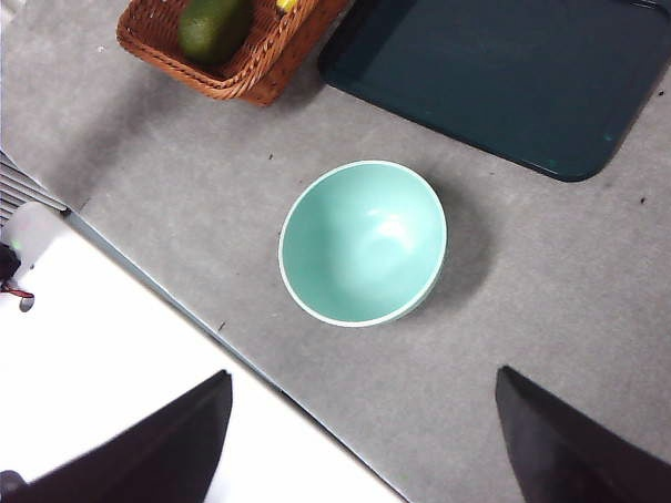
Determine whether the avocado is positioned to the right of the gripper in the frame. Return a boolean.
false
From the tips of the fingers, how far is it to the teal bowl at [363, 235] in meters? Leave out the unit.
0.277
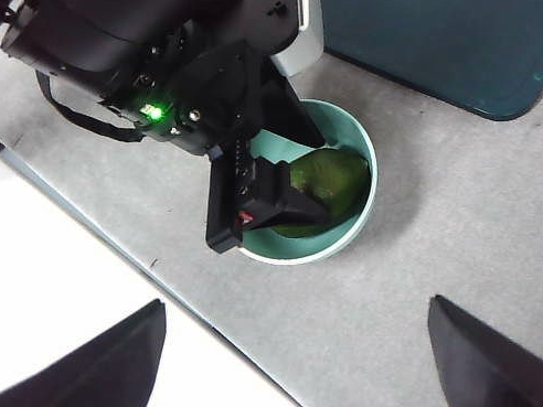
Determine whether the dark tray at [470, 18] is positioned to the right of the gripper in the frame. Return a boolean.
true
From the tips of the fingers, how far is it to the teal bowl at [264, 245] in meters? Leave out the unit.
0.222
